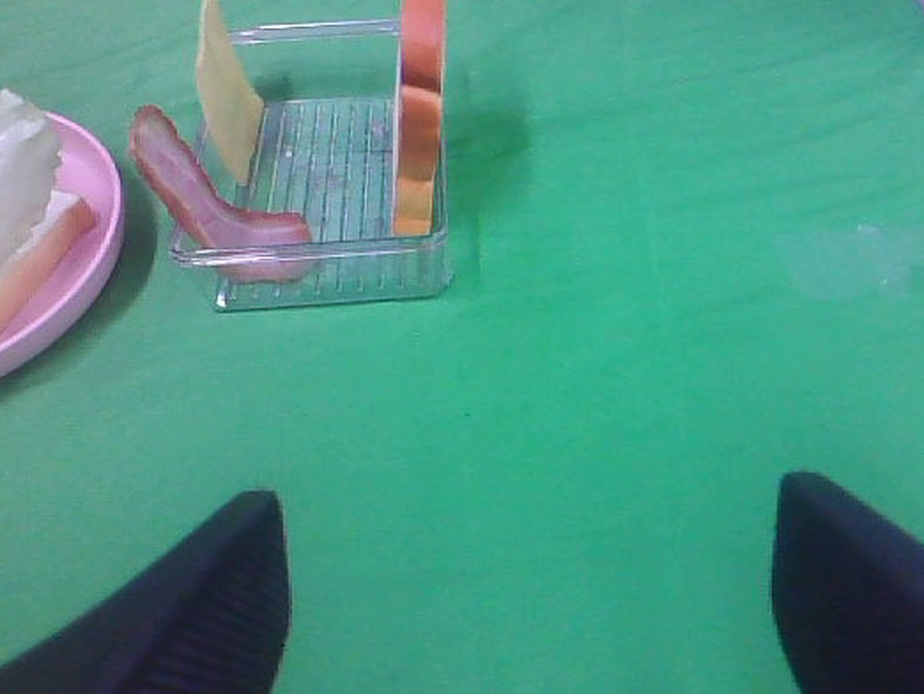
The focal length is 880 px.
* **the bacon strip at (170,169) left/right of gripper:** left
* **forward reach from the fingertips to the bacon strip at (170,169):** 32.5 centimeters
